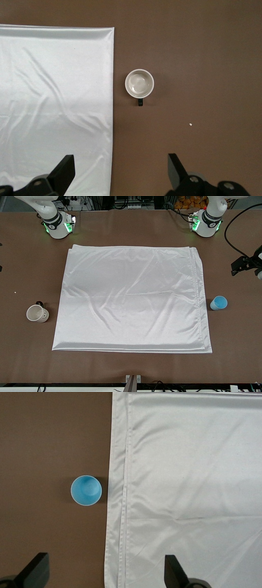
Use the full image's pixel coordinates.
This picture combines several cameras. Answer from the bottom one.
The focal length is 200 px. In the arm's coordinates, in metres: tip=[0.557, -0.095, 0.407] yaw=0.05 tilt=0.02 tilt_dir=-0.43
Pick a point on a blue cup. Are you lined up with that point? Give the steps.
Blue cup: pixel (86, 490)
Where the gripper would land: (114, 497)
Gap right in the picture: about -0.079 m
Gap up in the picture: about 0.022 m
Picture right, in the arm's axes = (cos(yaw), sin(yaw)) = (cos(0.05), sin(0.05)) = (0.999, 0.050)
Picture up, in the arm's axes = (-sin(yaw), cos(yaw)) = (-0.050, 0.999)
Move = gap right * picture right + gap up * picture up = -0.079 * (0.999, 0.050) + 0.022 * (-0.050, 0.999) = (-0.080, 0.018) m
New position = tip + move = (0.557, -0.095) + (-0.080, 0.018) = (0.477, -0.077) m
Distance to move = sqrt((-0.080)^2 + 0.018^2) = 0.082 m
Lined up (within 0.02 m)? 0.082 >= 0.02, so no
